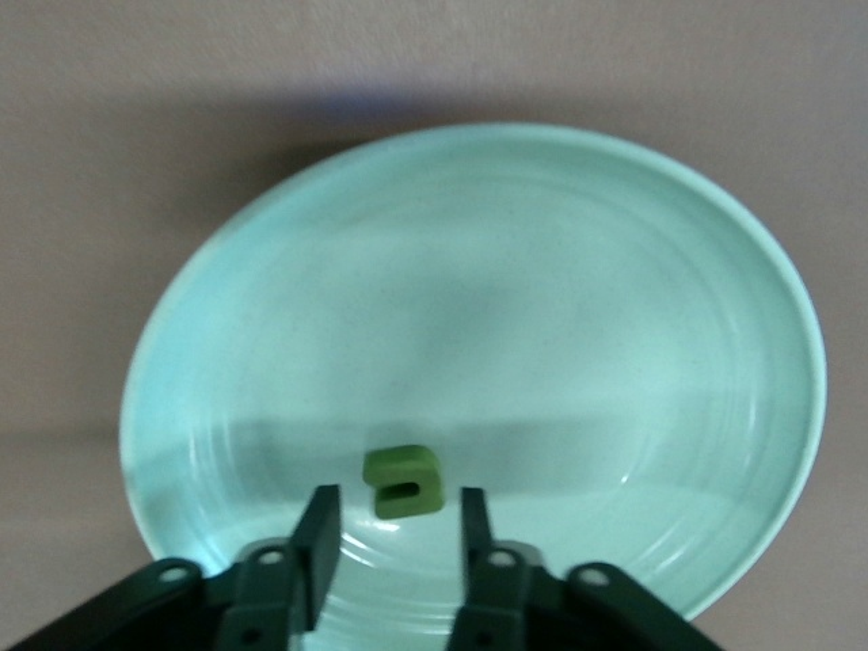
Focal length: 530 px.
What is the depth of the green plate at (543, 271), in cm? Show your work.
Physical span: about 18.5 cm
Edges: (121, 428), (822, 342)
Span in the image = sqrt((822 - 121)^2 + (428 - 342)^2) = 706 px
Depth = focal length * physical span / span in the image = 530 * 18.5 / 706 = 13.9 cm
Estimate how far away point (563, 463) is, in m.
0.177
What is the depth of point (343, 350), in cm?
15.5
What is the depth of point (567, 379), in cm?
16.4
